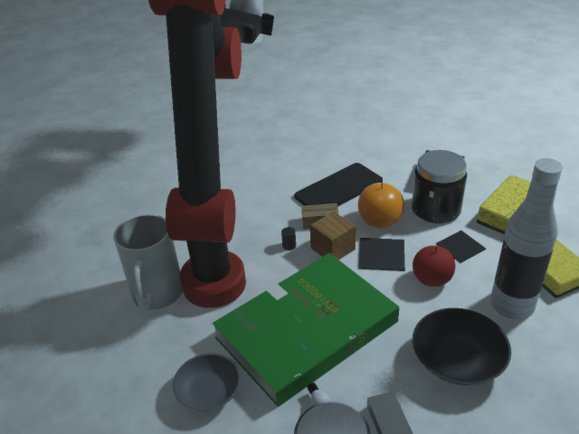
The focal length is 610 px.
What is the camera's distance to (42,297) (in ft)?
2.959

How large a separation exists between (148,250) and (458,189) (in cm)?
47.5

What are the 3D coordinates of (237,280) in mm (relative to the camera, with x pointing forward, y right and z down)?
(861, -74, 90)

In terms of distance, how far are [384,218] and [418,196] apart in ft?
0.240

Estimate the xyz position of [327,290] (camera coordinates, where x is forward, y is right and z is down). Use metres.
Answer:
(0.840, 0.052, 0.102)

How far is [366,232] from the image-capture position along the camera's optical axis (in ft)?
3.202

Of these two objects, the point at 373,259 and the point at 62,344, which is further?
the point at 373,259

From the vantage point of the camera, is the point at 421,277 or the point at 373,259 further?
the point at 373,259

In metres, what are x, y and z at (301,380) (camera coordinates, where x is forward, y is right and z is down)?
(0.740, 0.015, 0.199)

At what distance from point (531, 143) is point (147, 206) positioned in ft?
2.361

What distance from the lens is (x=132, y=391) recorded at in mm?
764

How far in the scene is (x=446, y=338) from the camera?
798 millimetres

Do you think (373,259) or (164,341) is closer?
(164,341)

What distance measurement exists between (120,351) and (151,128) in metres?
0.581

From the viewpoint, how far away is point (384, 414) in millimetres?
701

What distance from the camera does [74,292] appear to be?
906mm

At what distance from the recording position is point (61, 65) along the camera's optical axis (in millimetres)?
1530

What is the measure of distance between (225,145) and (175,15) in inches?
19.91

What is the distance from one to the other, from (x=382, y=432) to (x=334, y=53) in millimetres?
1041

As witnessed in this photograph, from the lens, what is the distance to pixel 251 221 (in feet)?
3.327

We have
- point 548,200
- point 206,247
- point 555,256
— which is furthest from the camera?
point 555,256

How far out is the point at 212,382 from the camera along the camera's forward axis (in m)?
0.764

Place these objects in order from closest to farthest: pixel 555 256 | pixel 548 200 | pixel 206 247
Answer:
pixel 548 200 < pixel 206 247 < pixel 555 256
